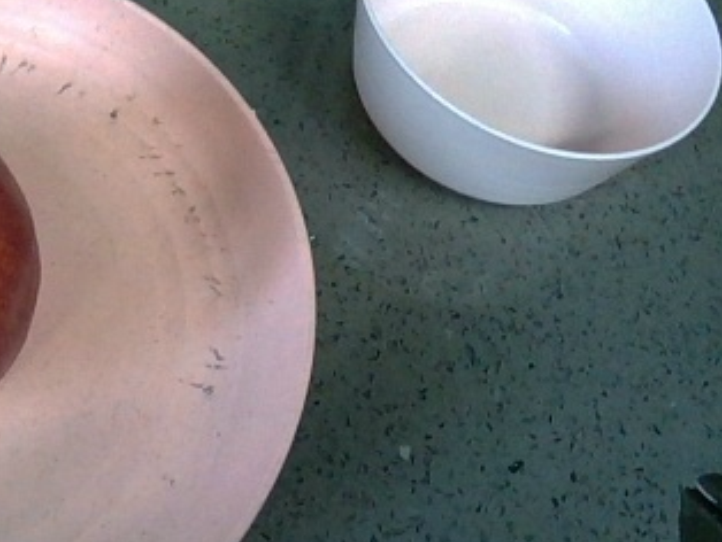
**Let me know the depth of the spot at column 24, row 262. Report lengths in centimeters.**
19.1 cm from the camera.

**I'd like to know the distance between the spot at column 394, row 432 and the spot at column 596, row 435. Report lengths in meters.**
About 0.061 m, straight-line.

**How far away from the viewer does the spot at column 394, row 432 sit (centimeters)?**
About 25.8 cm.

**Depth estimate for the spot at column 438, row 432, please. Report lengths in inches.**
I'd estimate 10.3 in.

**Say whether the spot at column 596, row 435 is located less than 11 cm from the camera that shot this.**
Nope.

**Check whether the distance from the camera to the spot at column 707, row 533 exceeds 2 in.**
Yep.

